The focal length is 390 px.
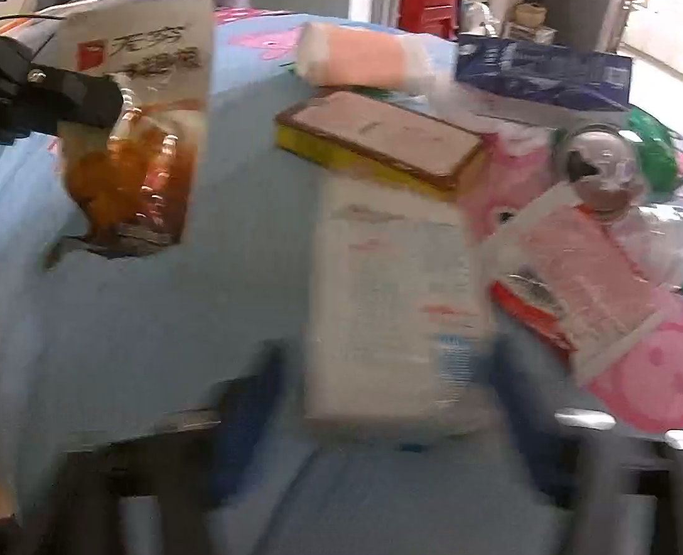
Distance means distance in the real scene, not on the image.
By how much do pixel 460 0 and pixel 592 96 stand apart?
5.020 ft

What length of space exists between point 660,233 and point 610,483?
0.144 metres

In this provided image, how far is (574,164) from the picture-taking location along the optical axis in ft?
0.626

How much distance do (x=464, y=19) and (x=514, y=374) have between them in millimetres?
1771

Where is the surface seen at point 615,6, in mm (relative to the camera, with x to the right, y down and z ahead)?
(2712, -2758, 2433)

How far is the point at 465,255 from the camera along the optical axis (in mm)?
134

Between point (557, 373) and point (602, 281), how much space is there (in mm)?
47

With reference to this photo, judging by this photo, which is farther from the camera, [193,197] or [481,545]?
[193,197]

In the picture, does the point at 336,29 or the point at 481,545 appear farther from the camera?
the point at 336,29

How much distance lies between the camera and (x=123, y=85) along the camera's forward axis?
11.1 centimetres

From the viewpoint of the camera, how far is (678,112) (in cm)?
213.3

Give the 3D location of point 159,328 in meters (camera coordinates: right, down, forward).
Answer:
(-0.079, 0.022, 0.152)

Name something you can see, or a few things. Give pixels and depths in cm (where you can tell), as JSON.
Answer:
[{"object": "pouch", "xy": [142, 126], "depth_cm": 12.0}, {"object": "box", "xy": [380, 139], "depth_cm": 19.8}, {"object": "tissue pack", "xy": [393, 308]}, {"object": "red-and-white wrapper", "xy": [575, 289], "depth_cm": 14.6}]

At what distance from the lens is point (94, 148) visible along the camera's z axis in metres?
0.113

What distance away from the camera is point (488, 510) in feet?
0.354

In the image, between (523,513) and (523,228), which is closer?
(523,513)

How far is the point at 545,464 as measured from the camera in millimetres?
70

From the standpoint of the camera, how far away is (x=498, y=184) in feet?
0.689
